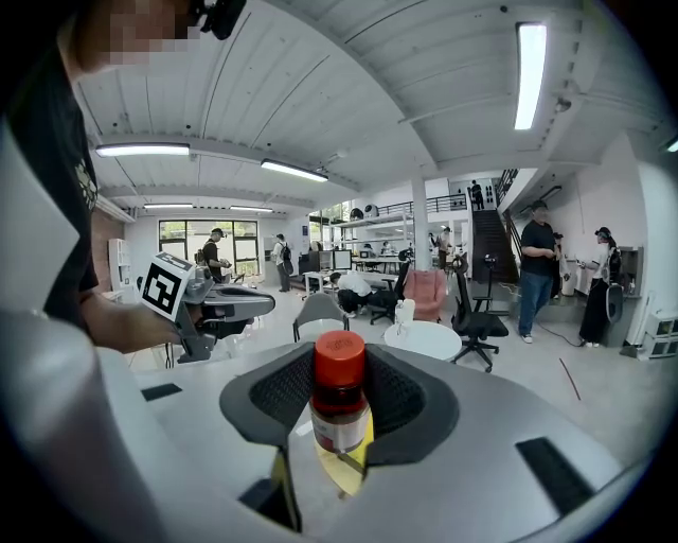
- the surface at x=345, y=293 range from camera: 2.802 meters
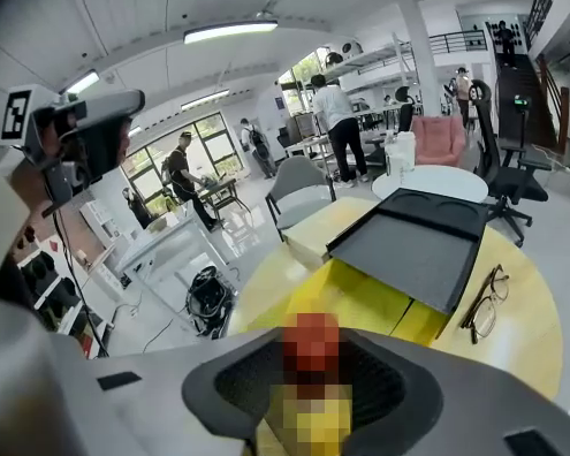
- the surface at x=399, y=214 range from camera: 0.282 meters
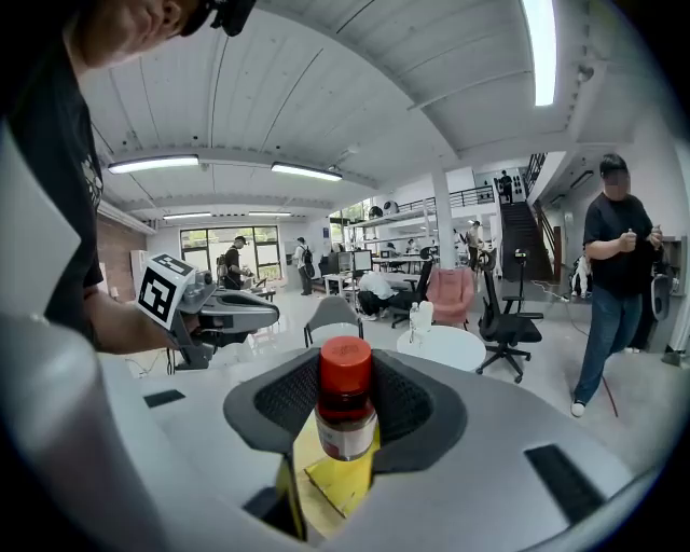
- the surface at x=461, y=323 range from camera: 2.070 meters
